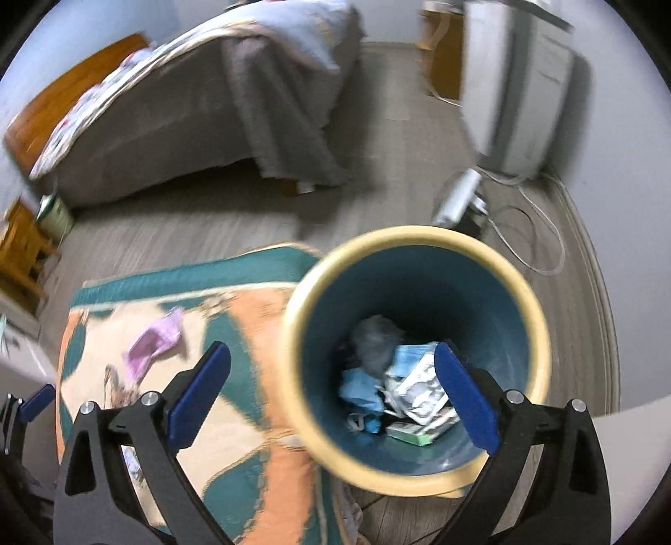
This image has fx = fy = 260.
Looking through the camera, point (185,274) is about 30.4 cm away.
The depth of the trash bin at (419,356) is 32.8 cm.
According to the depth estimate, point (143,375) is 25.0 cm from the camera.
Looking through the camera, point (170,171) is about 66.8 cm away.
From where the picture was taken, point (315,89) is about 58.0 cm away.
